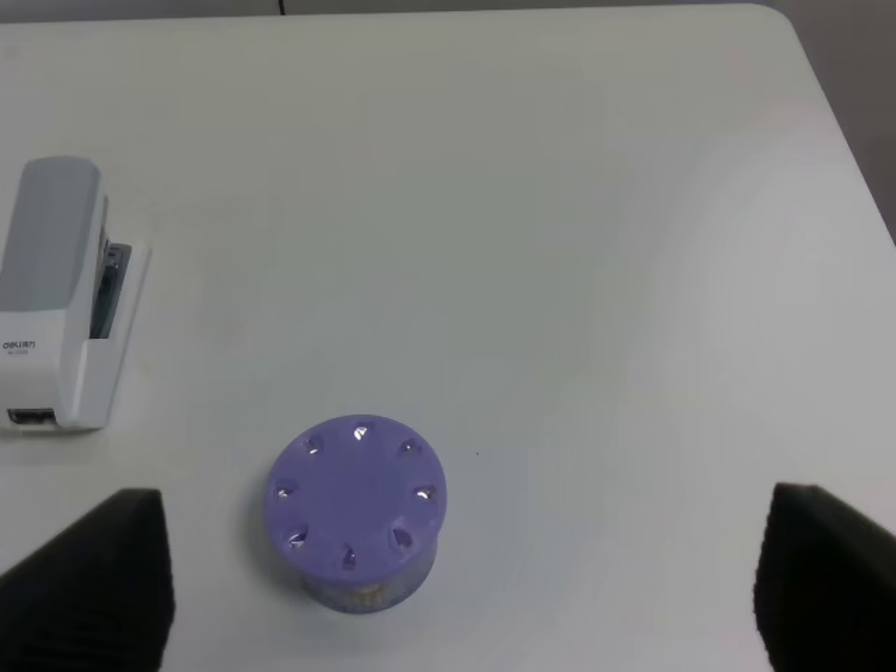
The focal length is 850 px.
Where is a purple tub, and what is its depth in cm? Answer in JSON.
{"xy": [357, 510], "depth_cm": 34.7}
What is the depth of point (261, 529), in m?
0.404
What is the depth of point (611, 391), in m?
0.452
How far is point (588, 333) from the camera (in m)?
0.475
